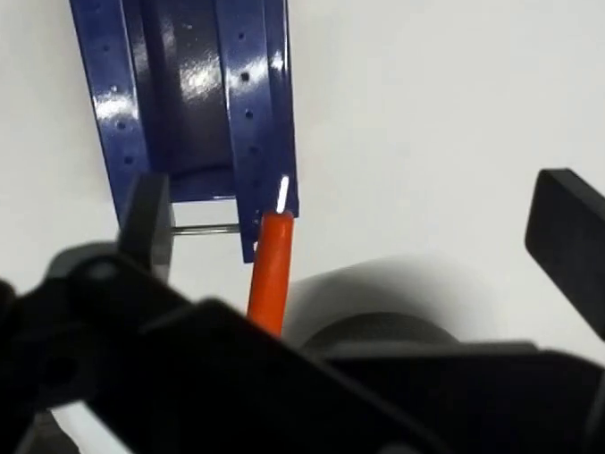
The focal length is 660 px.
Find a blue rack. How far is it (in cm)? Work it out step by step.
Position in the image: (181, 62)
Edge pixels: (90, 99), (291, 82)
Span in pixels = √((291 - 90)² + (99 - 82)²) = 202 px
True span ≈ 11.8 cm
Depth = focal length · true span / span in pixels = 660 · 11.8 / 202 = 38.6 cm
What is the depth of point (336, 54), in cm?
43.7
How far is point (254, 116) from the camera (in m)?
0.387
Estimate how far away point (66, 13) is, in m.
0.417
